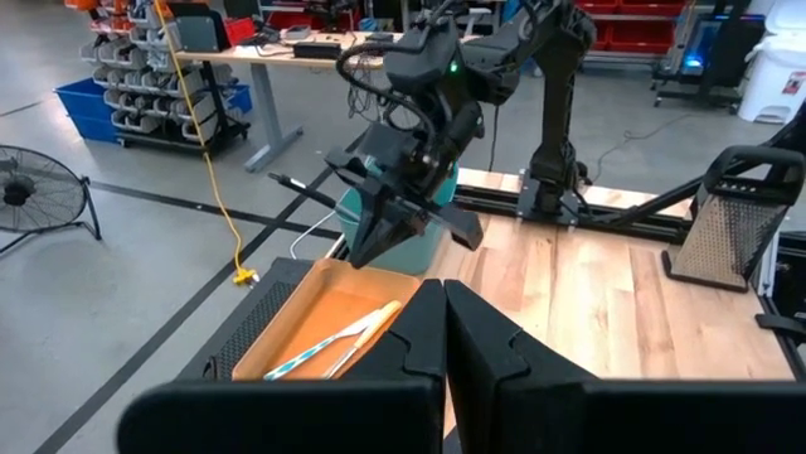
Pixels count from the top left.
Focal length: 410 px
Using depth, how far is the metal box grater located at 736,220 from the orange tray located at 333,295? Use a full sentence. As the crow flies, the metal box grater located at 736,220 to the orange tray located at 333,295 is 674 millimeters.
